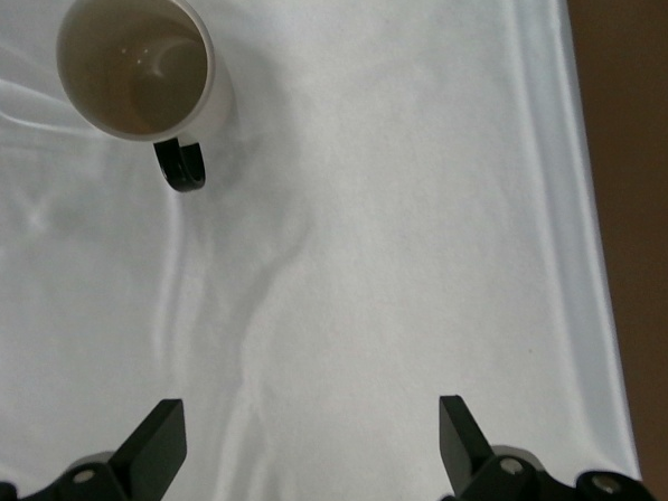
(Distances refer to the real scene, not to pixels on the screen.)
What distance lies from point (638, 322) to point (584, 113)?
0.196 meters

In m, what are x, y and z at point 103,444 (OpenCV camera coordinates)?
(-0.202, 0.171, 0.382)

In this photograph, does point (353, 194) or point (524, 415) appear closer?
point (353, 194)

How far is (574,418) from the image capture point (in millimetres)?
398

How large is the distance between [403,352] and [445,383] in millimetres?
49

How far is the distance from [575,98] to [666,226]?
143mm

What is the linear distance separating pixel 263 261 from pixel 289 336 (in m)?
0.069

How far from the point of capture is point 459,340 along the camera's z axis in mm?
384

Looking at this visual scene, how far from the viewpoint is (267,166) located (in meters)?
0.355

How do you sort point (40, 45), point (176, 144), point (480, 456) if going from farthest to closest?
point (40, 45) > point (176, 144) > point (480, 456)

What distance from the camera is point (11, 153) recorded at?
1.132 feet

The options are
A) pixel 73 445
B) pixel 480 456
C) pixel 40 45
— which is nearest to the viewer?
pixel 480 456

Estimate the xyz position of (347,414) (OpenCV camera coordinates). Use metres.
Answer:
(0.012, 0.147, 0.389)

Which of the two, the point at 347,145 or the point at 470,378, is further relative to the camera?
the point at 470,378

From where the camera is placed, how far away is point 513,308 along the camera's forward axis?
0.381m

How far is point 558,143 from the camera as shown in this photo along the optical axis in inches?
14.19

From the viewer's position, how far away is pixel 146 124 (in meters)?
0.342

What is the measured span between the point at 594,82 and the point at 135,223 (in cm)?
40.0

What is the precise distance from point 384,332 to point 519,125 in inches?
8.28

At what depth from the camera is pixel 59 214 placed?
0.353 meters

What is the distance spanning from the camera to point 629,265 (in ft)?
1.249

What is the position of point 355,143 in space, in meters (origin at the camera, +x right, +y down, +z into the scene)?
(0.018, -0.088, 0.355)

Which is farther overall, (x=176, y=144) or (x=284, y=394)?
(x=284, y=394)
